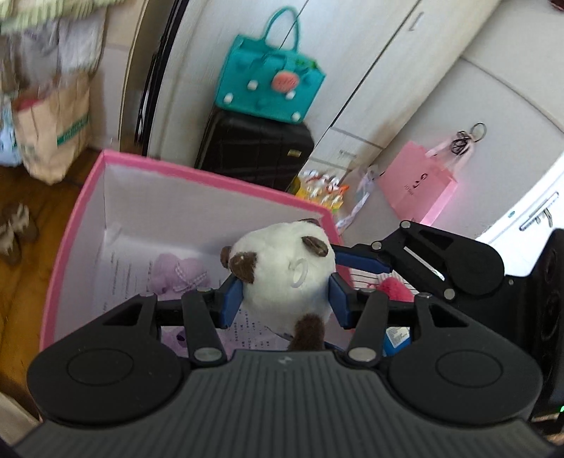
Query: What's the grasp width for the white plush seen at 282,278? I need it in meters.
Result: 0.056 m
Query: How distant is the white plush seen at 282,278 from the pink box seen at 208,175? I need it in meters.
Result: 0.106 m
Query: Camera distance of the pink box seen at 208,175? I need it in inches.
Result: 7.7 in
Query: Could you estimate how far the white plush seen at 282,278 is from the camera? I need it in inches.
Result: 5.3 in
